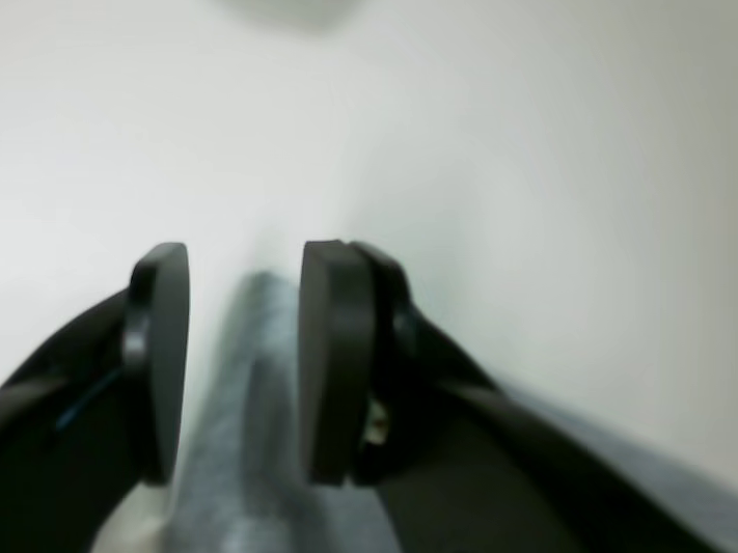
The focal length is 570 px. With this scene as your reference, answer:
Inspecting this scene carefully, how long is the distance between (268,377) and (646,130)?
23.4 cm

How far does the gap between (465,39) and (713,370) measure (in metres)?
0.190

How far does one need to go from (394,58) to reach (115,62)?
121 mm

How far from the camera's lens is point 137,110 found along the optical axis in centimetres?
20.6

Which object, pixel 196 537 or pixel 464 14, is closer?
pixel 196 537

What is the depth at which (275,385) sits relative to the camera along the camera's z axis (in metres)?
0.198

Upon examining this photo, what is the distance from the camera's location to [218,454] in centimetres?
18.2

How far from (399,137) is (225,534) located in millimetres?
173

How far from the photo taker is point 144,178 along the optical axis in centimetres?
19.9

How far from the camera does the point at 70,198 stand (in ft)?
0.608

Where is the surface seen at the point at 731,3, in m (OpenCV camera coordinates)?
(0.204, -0.156, 0.376)

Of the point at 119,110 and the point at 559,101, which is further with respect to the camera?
the point at 559,101

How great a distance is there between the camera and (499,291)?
250 millimetres

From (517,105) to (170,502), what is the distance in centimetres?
23.1

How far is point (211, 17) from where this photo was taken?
0.230m

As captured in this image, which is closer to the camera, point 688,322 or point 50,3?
point 50,3

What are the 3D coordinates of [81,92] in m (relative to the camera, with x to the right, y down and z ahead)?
(-0.107, -0.069, 0.199)

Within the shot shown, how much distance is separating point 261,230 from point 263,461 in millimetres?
85

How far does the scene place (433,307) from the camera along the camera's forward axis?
0.768 ft

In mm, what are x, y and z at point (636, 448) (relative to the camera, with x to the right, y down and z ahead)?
(110, 73, 256)

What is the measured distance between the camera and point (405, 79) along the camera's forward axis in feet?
0.859
